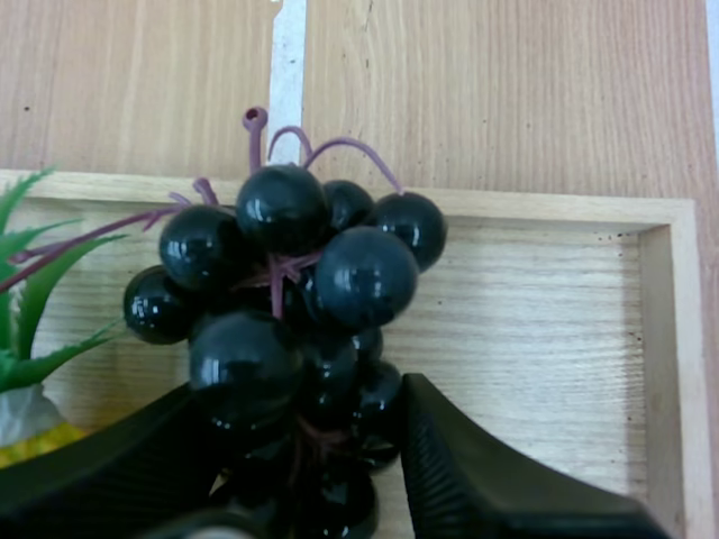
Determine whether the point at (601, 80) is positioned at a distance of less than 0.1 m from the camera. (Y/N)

N

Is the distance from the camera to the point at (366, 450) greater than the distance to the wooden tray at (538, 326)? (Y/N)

N

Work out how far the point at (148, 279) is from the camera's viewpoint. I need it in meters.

Approx. 0.105 m

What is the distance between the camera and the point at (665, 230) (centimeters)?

Approx. 13.2 cm

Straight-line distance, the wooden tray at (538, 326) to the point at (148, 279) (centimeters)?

Approx. 11.6 cm

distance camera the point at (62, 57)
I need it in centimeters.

Approx. 15.9 cm

